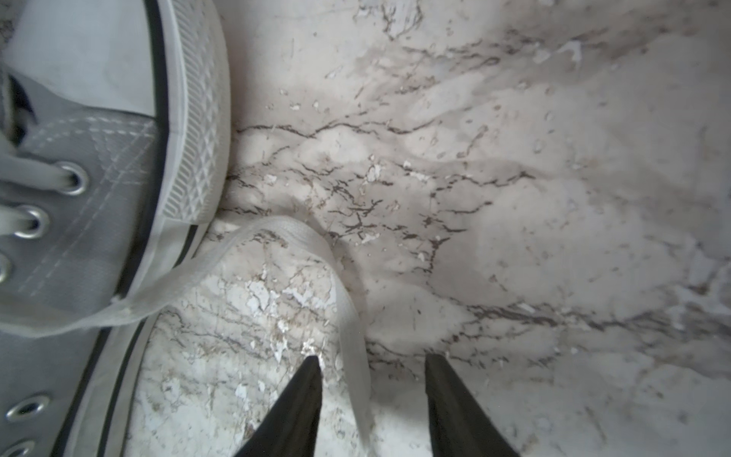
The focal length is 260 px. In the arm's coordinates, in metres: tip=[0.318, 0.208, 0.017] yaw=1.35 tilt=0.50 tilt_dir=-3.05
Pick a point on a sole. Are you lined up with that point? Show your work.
Sole: at (189, 24)
Spot straight below the gripper: (373, 357)
Error right in the picture ~ -0.058 m
Error up in the picture ~ 0.113 m
Picture right, in the arm's axes = (cos(yaw), sin(yaw)) = (cos(1.35), sin(1.35)) = (0.219, 0.976)
Picture up, in the arm's axes = (-sin(yaw), cos(yaw)) = (-0.976, 0.219)
Move = error right * picture right + error up * picture up = -0.058 * (0.219, 0.976) + 0.113 * (-0.976, 0.219) = (-0.123, -0.032) m
Goal = tip + move = (0.318, 0.208) + (-0.123, -0.032) = (0.195, 0.176) m
Distance to move = sqrt((-0.123)**2 + (-0.032)**2) = 0.127 m
Lined up (within 0.02 m)? 0.127 >= 0.02, so no
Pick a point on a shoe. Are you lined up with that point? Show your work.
Shoe: at (115, 100)
Spot straight below the gripper: (373, 357)
Error right in the picture ~ -0.075 m
Error up in the picture ~ 0.086 m
Picture right, in the arm's axes = (cos(yaw), sin(yaw)) = (cos(1.35), sin(1.35)) = (0.219, 0.976)
Picture up, in the arm's axes = (-sin(yaw), cos(yaw)) = (-0.976, 0.219)
Move = error right * picture right + error up * picture up = -0.075 * (0.219, 0.976) + 0.086 * (-0.976, 0.219) = (-0.100, -0.054) m
Goal = tip + move = (0.318, 0.208) + (-0.100, -0.054) = (0.218, 0.154) m
Distance to move = sqrt((-0.100)**2 + (-0.054)**2) = 0.114 m
Lined up (within 0.02 m)? 0.114 >= 0.02, so no
